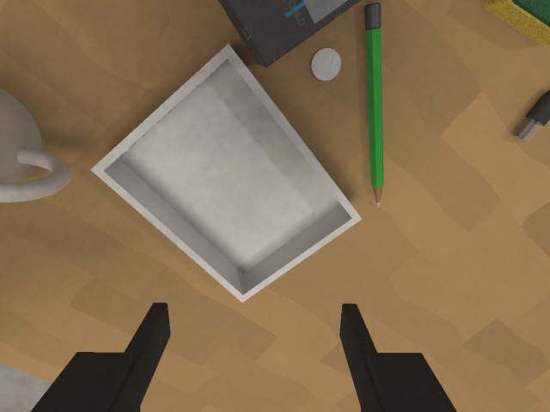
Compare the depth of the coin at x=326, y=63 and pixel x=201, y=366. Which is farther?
pixel x=201, y=366
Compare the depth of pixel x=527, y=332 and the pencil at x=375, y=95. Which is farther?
pixel x=527, y=332
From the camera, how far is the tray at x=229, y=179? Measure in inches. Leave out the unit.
9.3
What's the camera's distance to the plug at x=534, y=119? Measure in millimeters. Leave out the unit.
232
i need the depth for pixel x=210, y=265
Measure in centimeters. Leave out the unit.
23.4
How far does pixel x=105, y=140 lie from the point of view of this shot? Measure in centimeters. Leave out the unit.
21.9
